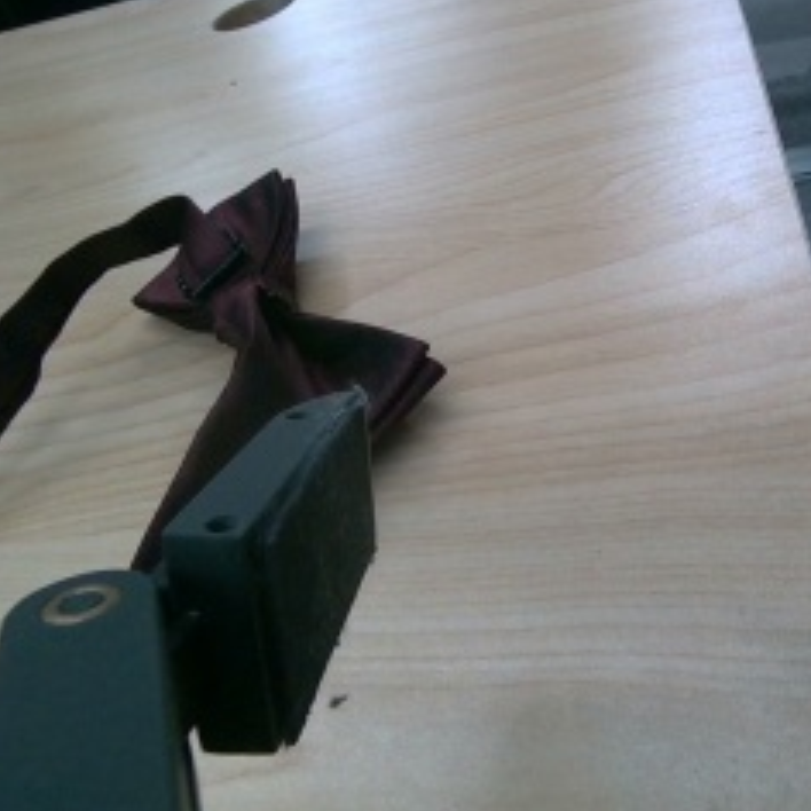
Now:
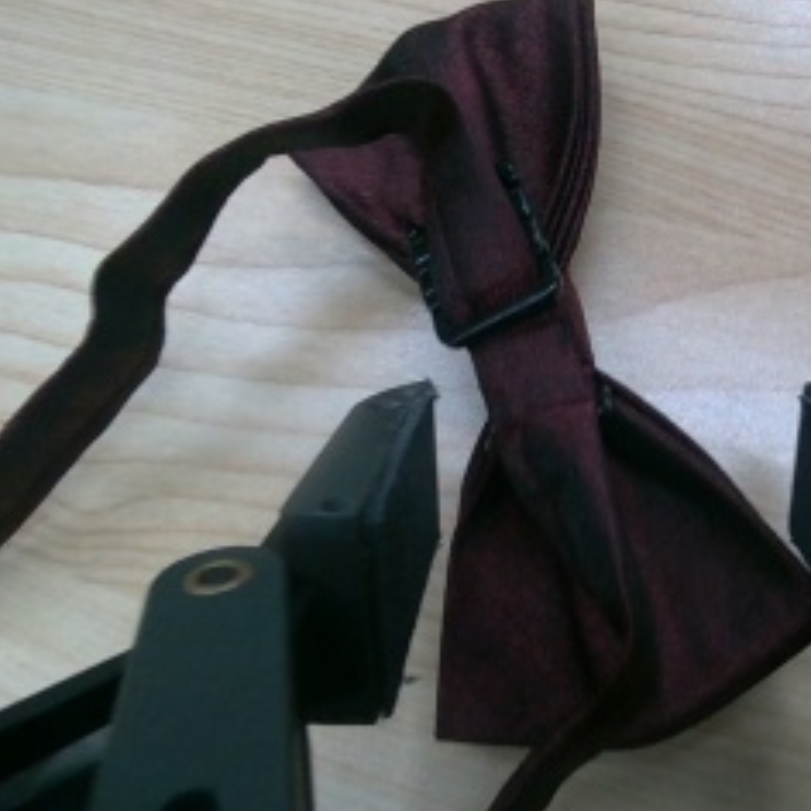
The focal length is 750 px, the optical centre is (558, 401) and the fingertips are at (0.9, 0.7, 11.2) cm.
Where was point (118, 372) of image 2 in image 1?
[6, 393]
